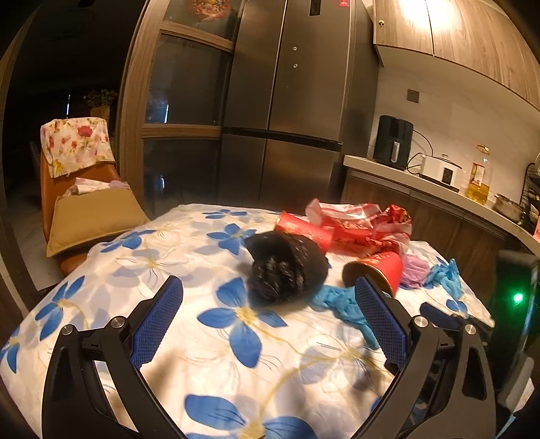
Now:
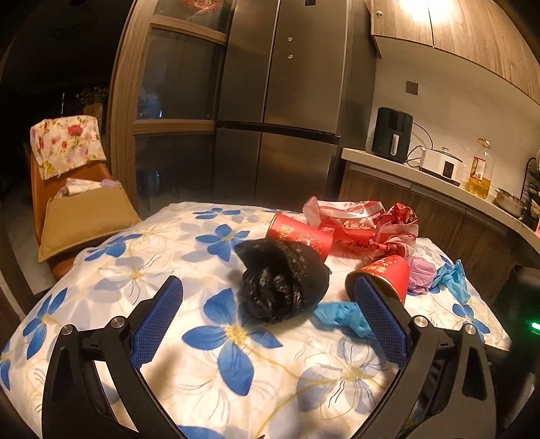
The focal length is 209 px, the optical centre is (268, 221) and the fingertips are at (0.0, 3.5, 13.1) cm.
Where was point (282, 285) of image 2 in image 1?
[287, 270]
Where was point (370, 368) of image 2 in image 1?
[366, 350]
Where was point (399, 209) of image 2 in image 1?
[394, 210]
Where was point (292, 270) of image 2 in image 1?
[295, 257]
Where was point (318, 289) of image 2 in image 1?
[318, 275]
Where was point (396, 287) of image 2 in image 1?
[388, 278]
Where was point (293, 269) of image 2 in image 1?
[296, 256]
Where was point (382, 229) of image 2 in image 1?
[378, 228]
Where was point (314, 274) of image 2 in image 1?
[315, 262]
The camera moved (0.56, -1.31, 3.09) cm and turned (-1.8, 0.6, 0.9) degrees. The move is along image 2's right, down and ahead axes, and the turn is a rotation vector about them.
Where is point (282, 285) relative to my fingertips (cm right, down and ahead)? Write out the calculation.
Match in image 1: (287, 270)
Lens distortion: small
Without the rotation = (287, 270) rotated by (1.8, -0.6, -0.9) degrees = (285, 263)
Shift in y = 263 - 285 = -22 px
Pixels from centre = 263 - 221 = 42 px
Depth = (focal length * move down - pixels from centre * move ahead) / shift = (209 * (-1.31) - 42 * 3.09) / (-22) = (-273.79 - 129.78) / (-22) = -403.57 / (-22) = 18.3 cm
Right of the camera ≈ 1.3 cm
Down from the camera ≈ 5.9 cm
From the fingertips = (right, down, depth) - fingertips = (1.3, 5.9, 18.3) - (0.0, 3.5, 13.1) = (1.3, 2.4, 5.2) cm
Between the fingers? no
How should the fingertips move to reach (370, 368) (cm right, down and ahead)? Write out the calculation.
Match in image 1: (366, 350)
Lens distortion: too large to triangulate
Depth ≈ 14.7 cm
Right of the camera ≈ 9.9 cm
Down from the camera ≈ 14.4 cm
From the fingertips = (right, down, depth) - fingertips = (9.9, 14.4, 14.7) - (0.0, 3.5, 13.1) = (9.9, 10.9, 1.6) cm
Between the fingers? no
